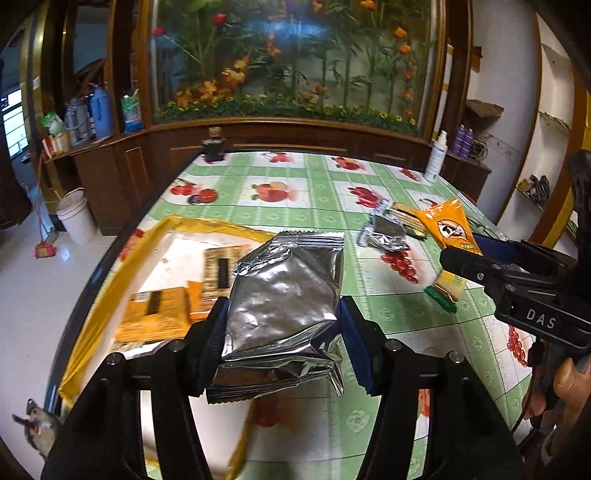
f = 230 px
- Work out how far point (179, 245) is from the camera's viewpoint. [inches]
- ~12.6 inches.
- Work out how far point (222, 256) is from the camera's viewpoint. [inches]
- ~11.0 inches.
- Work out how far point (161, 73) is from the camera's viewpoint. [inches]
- ~37.1 inches.
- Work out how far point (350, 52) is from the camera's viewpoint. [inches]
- ~36.9 inches.
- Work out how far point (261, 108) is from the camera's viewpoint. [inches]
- ~45.3 inches.
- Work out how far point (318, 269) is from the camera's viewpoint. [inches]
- ~4.5 inches.
